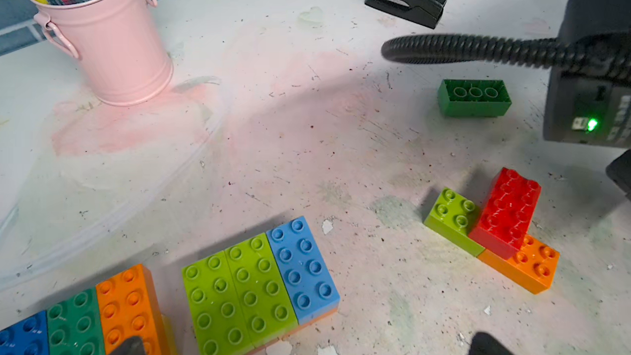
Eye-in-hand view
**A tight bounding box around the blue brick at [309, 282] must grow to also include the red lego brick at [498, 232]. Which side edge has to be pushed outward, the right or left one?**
Right

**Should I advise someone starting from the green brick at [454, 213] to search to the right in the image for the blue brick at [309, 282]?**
No

